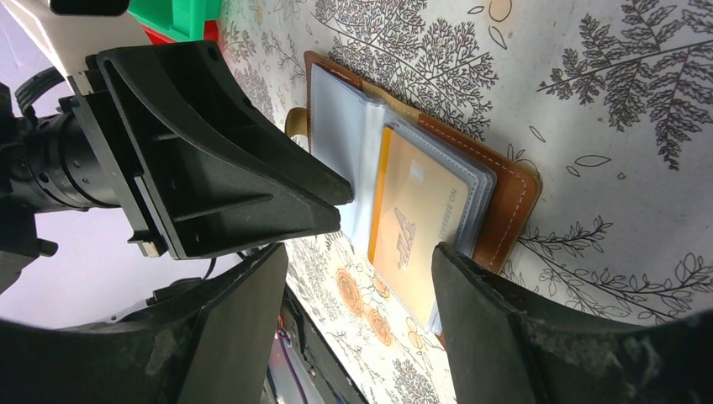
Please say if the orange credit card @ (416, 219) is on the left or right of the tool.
right
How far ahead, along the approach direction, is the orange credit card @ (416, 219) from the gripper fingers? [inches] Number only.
0.7
